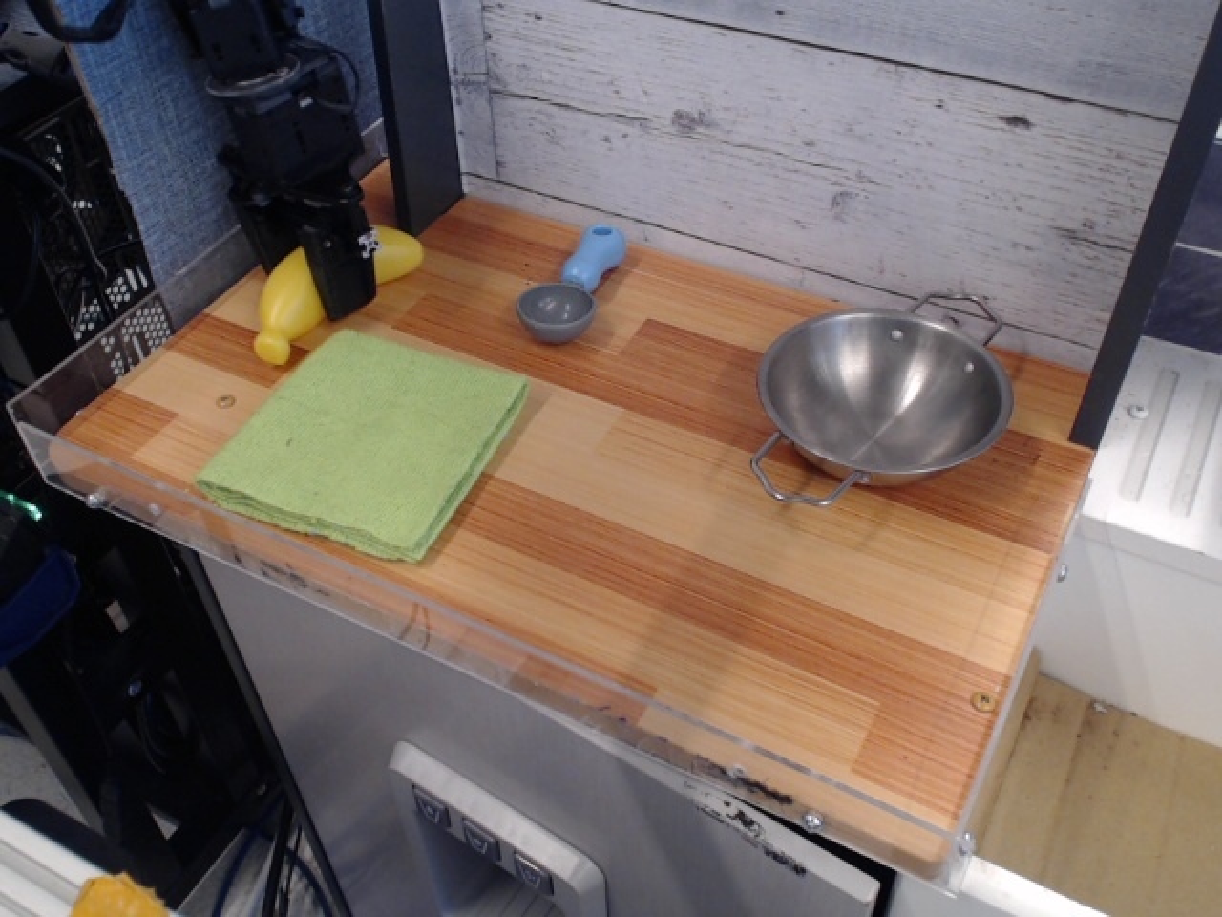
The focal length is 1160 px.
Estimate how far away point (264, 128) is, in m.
0.485
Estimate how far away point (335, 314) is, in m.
0.528
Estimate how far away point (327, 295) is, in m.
0.521
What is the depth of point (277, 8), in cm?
46.8
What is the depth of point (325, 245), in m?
0.501
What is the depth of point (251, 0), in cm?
46.0
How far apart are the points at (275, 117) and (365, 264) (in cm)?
7.5
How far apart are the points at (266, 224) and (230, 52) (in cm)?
8.8
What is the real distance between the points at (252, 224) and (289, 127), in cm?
6.0
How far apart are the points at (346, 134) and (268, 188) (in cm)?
4.2
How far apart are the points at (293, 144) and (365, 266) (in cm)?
6.2
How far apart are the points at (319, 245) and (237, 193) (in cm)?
7.9
